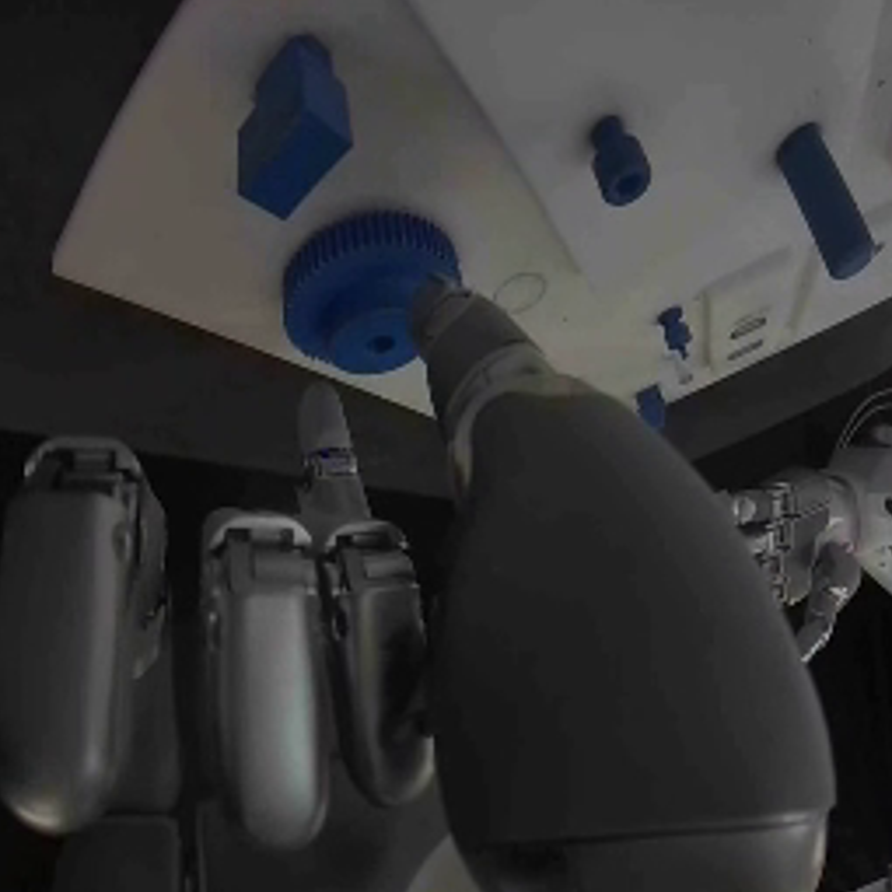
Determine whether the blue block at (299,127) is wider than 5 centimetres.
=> No
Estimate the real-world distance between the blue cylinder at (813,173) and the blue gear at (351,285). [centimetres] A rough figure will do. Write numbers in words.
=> Fourteen centimetres
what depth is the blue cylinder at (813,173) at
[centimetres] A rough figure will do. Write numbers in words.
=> Ten centimetres
